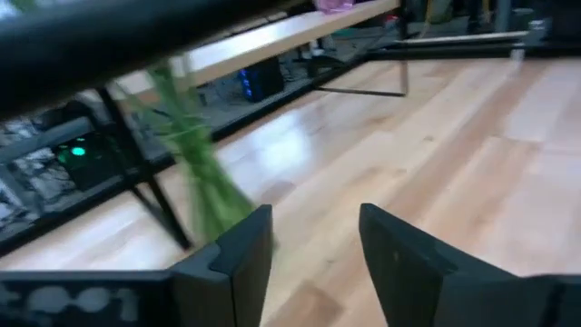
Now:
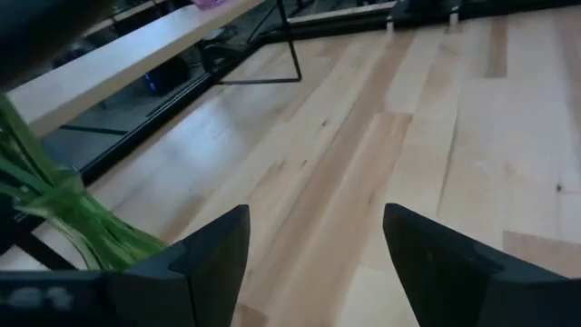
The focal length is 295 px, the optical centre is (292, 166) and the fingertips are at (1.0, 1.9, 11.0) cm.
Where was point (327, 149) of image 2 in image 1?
[429, 162]
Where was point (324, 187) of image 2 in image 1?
[422, 197]
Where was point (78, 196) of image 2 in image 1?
[201, 142]
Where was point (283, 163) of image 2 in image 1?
[379, 169]
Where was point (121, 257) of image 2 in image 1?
[220, 212]
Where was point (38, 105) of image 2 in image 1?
[183, 69]
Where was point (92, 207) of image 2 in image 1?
[208, 155]
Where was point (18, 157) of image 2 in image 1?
[174, 94]
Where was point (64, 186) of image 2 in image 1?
[195, 128]
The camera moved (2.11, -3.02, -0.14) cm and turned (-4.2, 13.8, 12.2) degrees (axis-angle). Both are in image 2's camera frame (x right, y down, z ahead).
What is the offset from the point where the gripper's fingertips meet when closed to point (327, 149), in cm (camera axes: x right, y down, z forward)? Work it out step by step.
Same point in image 1: (429, 162)
Lens distortion: small
Corrected for the turn = (429, 162) rotated by (4.2, -13.8, -12.2) degrees = (345, 122)
Parallax in y = 122 − 149 = -27 px
Pixels from centre = 122 − 166 = -44 px
Depth = (focal length × move down − pixels from centre × move ahead) ÷ parallax = (295 × (-3.02) − (-44) × (-0.14)) ÷ (-27) = (-890.9 − 6.16) ÷ (-27) = -897.06 ÷ (-27) = 33.2 cm
Right of the camera = (x − centre x) × depth ÷ focal length = (327 − 292) × 33.2 ÷ 295 = 3.9 cm
Down from the camera = (y − centre y) × depth ÷ focal length = (149 − 166) × 33.2 ÷ 295 = -1.9 cm
From the fingertips = (right, down, depth) − fingertips = (3.9, -1.9, 33.2) − (1.0, 1.9, 11.0) = (2.9, -3.8, 22.2) cm
Between the fingers? no
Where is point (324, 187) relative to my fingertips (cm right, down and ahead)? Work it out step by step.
Same point in image 1: (422, 197)
Lens distortion: small
Corrected for the turn = (422, 197) rotated by (4.2, -13.8, -12.2) degrees = (345, 155)
Parallax in y = 155 − 187 = -32 px
Pixels from centre = 155 − 166 = -11 px
Depth = (focal length × move down − pixels from centre × move ahead) ÷ parallax = (295 × (-3.02) − (-11) × (-0.14)) ÷ (-32) = (-890.9 − 1.54) ÷ (-32) = -892.44 ÷ (-32) = 27.9 cm
Right of the camera = (x − centre x) × depth ÷ focal length = (324 − 292) × 27.9 ÷ 295 = 3.0 cm
Down from the camera = (y − centre y) × depth ÷ focal length = (187 − 166) × 27.9 ÷ 295 = 2.0 cm
From the fingertips = (right, down, depth) − fingertips = (3.0, 2.0, 27.9) − (1.0, 1.9, 11.0) = (2.0, 0.1, 16.9) cm
Between the fingers? no
